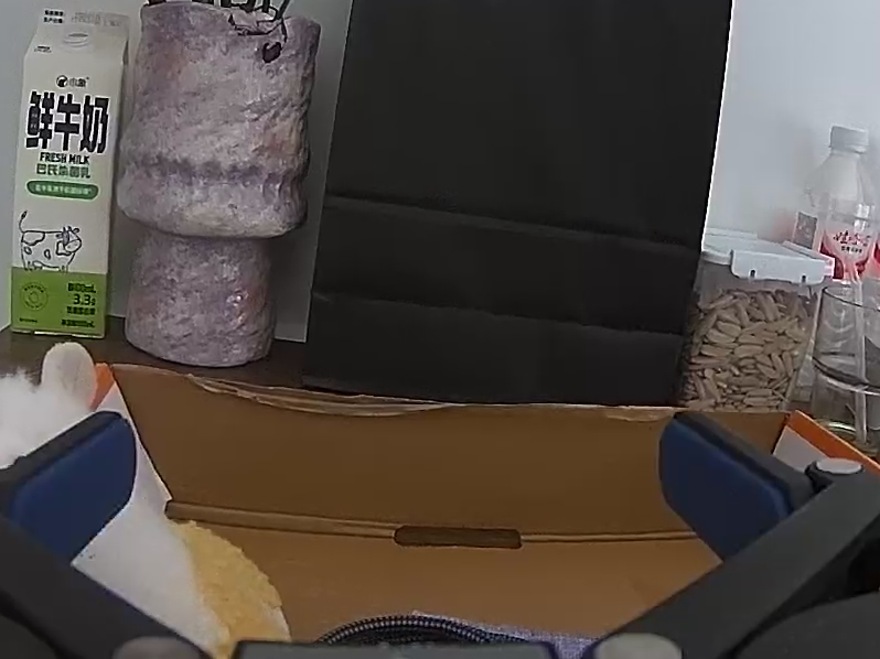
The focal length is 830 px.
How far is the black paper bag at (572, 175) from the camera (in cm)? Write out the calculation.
Physical span ≈ 25.0 cm
Edge pixels: (334, 140), (707, 195)
Span in pixels = √((707 - 334)² + (195 - 140)²) = 377 px
Distance = focal length × physical span / span in pixels = 830 × 25.0 / 377 = 55.0 cm
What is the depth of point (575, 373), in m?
0.54
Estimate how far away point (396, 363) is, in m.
0.54
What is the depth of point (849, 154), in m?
0.60
